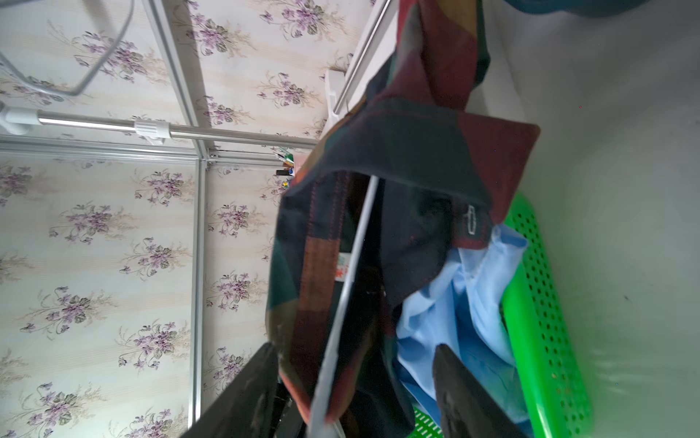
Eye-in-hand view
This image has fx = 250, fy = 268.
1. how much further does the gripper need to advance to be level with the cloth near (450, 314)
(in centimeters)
6.8 cm
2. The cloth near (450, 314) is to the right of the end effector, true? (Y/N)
Y
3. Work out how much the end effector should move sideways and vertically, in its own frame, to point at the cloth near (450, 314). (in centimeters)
right by 7.0 cm / down by 5.0 cm
